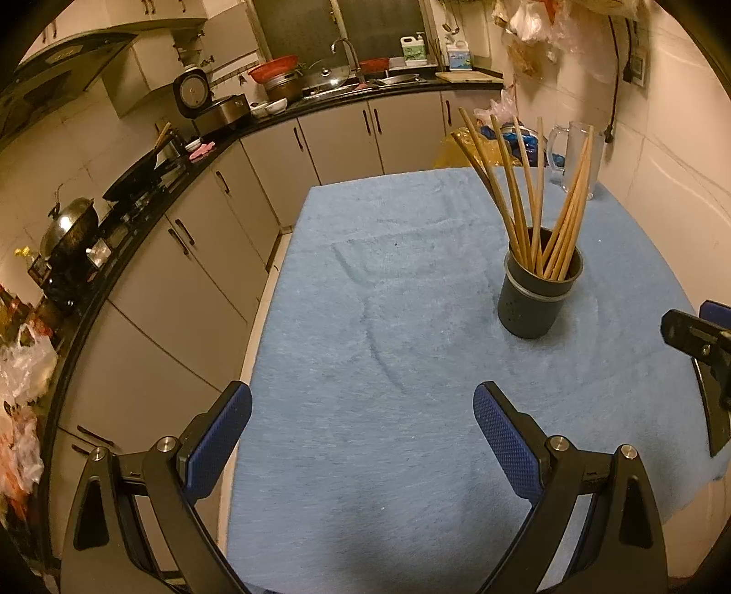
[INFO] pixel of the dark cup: <537, 297>
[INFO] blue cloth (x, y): <389, 320>
